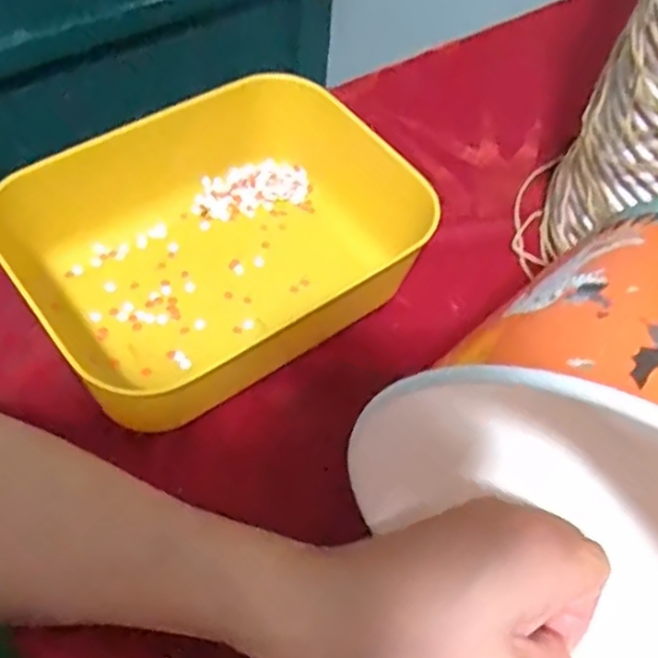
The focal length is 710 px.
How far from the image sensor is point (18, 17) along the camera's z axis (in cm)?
27.7

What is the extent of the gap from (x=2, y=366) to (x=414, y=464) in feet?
0.69

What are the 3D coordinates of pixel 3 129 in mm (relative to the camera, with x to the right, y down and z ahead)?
(-151, -92, 326)

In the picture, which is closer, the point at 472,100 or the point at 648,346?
the point at 648,346

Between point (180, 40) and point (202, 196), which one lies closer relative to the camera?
point (180, 40)

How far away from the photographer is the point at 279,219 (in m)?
0.41

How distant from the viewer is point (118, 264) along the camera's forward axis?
0.38m

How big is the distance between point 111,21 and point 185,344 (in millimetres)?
154

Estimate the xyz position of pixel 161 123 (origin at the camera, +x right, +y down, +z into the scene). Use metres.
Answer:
(-0.088, -0.107, 0.374)

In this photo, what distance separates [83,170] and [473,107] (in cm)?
26.8

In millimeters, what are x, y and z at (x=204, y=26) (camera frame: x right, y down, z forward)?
(-66, -159, 381)

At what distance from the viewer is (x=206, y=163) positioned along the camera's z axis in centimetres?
41.1

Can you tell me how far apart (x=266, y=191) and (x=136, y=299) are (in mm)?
105

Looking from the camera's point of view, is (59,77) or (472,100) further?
(472,100)

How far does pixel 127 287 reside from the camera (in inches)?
14.54

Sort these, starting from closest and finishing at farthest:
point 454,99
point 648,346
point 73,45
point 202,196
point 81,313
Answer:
point 648,346 → point 73,45 → point 81,313 → point 202,196 → point 454,99

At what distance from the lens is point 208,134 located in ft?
1.30

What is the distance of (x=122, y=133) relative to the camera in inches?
14.18

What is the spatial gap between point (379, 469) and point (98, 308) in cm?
17.0

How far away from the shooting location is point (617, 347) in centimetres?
19.7

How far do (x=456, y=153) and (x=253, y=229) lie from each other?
0.14 m

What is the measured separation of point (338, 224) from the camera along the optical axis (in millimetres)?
402

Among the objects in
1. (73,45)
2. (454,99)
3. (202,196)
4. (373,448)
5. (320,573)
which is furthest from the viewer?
(454,99)
